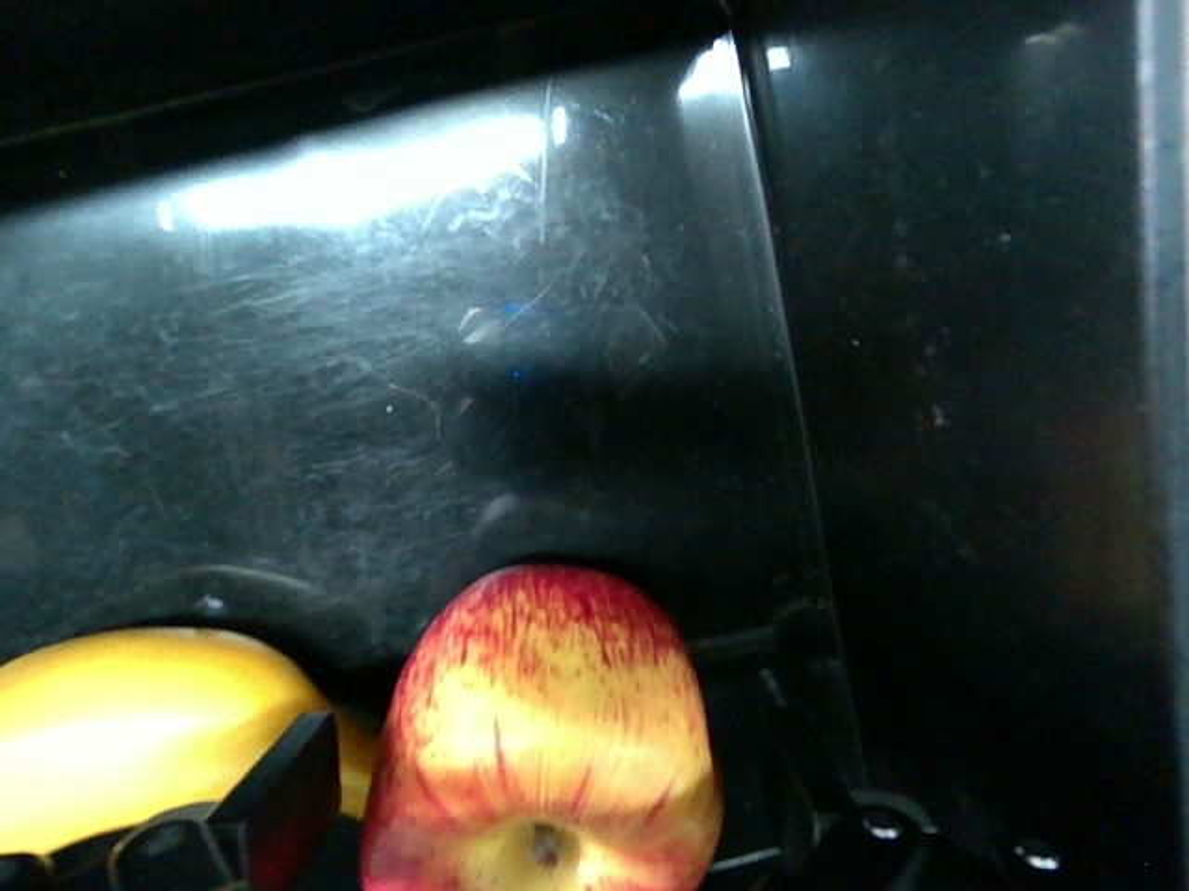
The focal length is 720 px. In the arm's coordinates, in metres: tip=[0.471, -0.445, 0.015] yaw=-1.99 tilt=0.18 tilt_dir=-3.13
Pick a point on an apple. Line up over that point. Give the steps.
Apple: pixel (547, 761)
Spot straight below the gripper: (555, 725)
Gap right in the picture ≈ -0.001 m
Gap up in the picture ≈ 0.022 m (measured in the arm's xy plane; from this camera angle, the point appears below the landing spot)
Picture right, in the arm's axes = (cos(yaw), sin(yaw)) = (cos(-1.99), sin(-1.99)) = (-0.407, -0.913)
Picture up, in the arm's axes = (-sin(yaw), cos(yaw)) = (0.913, -0.407)
Move = gap right * picture right + gap up * picture up = -0.001 * (-0.407, -0.913) + 0.022 * (0.913, -0.407) = (0.020, -0.008) m
Target = tip + move = (0.471, -0.445) + (0.020, -0.008) = (0.491, -0.453) m
Distance to move = sqrt(0.020^2 + (-0.008)^2) = 0.022 m
Lined up before moving (within 0.02 m)? 0.022 >= 0.02, so no
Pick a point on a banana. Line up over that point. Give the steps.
Banana: pixel (130, 724)
Spot straight below the gripper: (555, 725)
Gap right in the picture ≈ -0.085 m
Gap up in the picture ≈ 0.014 m
Picture right, in the arm's axes = (cos(yaw), sin(yaw)) = (cos(-1.99), sin(-1.99)) = (-0.407, -0.913)
Picture up, in the arm's axes = (-sin(yaw), cos(yaw)) = (0.913, -0.407)
Move = gap right * picture right + gap up * picture up = -0.085 * (-0.407, -0.913) + 0.014 * (0.913, -0.407) = (0.047, 0.072) m
Target = tip + move = (0.471, -0.445) + (0.047, 0.072) = (0.518, -0.373) m
Distance to move = sqrt(0.047^2 + 0.072^2) = 0.086 m
Lined up before moving (within 0.02 m)? 0.086 >= 0.02, so no
